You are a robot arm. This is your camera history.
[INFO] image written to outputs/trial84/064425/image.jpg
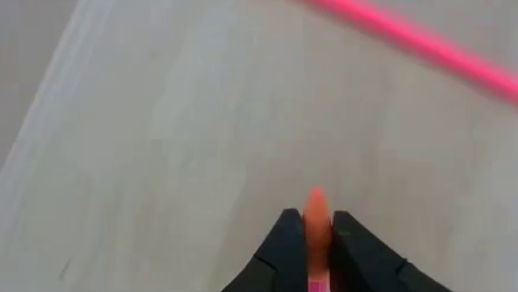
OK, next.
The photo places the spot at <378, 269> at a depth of 6.8 cm.
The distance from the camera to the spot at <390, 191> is 17.1 cm.
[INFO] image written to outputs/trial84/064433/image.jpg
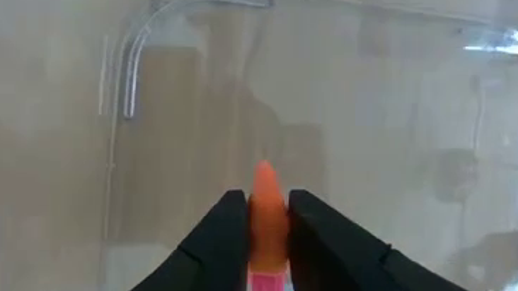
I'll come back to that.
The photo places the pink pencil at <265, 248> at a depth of 9.5 cm.
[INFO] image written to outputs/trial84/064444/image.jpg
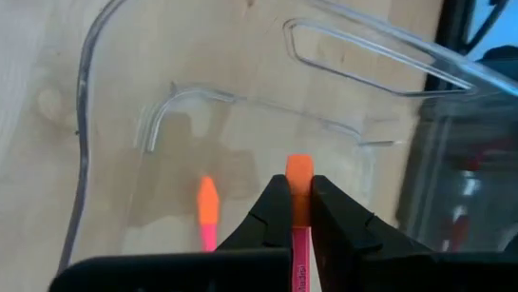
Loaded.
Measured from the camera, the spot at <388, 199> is 22.4 cm away.
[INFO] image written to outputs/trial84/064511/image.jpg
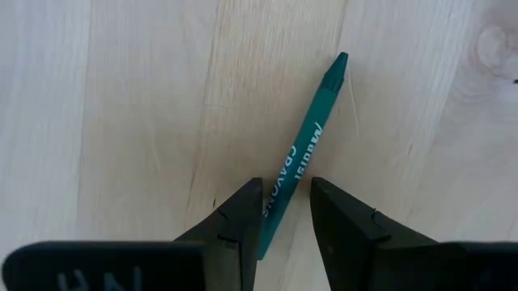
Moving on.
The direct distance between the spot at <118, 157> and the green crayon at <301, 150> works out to 7.4 cm.
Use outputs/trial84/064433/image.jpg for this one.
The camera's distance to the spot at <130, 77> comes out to 13.2 cm.
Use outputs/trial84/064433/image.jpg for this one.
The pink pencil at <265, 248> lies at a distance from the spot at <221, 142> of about 5.3 cm.
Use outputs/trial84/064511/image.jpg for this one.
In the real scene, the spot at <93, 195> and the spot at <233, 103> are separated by 7.1 cm, point to point.
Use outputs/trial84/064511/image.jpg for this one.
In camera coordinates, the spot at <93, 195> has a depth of 11.0 cm.
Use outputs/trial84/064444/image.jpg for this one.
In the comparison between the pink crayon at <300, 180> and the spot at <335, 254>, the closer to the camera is the spot at <335, 254>.
